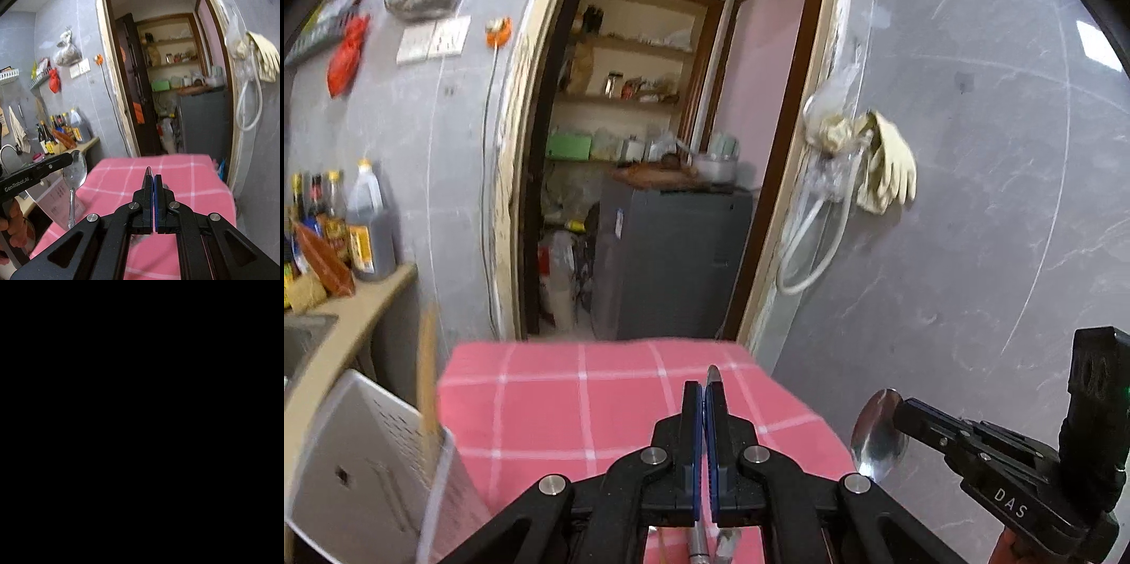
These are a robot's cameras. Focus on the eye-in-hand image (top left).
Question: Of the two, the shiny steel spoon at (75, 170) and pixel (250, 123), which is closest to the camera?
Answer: The shiny steel spoon at (75, 170)

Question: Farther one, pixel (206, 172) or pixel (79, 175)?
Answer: Pixel (206, 172)

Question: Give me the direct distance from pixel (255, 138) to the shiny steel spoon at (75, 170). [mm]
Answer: About 914 mm

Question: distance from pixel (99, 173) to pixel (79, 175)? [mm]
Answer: About 332 mm

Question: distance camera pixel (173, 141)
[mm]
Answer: About 1746 mm

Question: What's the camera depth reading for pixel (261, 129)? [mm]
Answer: About 506 mm

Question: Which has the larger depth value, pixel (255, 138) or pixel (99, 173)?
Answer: Pixel (255, 138)

